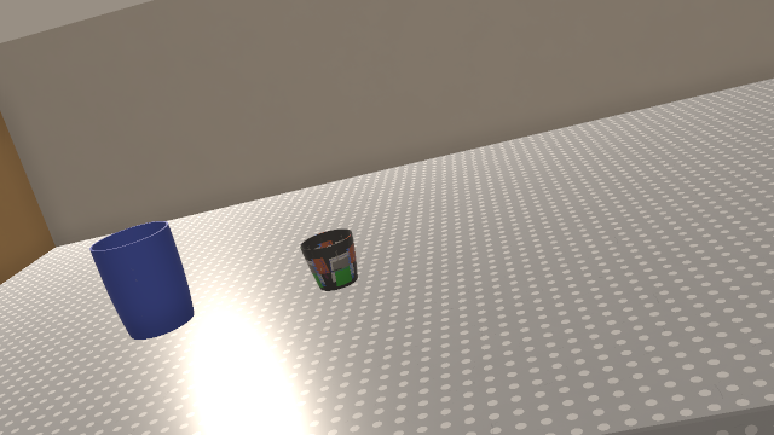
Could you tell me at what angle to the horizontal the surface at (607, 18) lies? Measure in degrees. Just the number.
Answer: 90
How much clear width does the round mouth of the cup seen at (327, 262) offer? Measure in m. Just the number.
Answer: 0.064
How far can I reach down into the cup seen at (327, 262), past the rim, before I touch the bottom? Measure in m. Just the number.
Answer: 0.056
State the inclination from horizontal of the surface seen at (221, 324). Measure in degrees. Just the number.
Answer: 0
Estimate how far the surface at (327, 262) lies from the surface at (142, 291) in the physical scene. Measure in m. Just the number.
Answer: 0.226
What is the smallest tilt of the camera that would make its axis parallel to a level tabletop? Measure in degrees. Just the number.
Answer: 16
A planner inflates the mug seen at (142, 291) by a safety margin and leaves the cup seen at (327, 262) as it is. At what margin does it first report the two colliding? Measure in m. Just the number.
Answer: 0.155
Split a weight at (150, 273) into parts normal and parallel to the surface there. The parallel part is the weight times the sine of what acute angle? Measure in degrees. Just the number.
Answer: 89
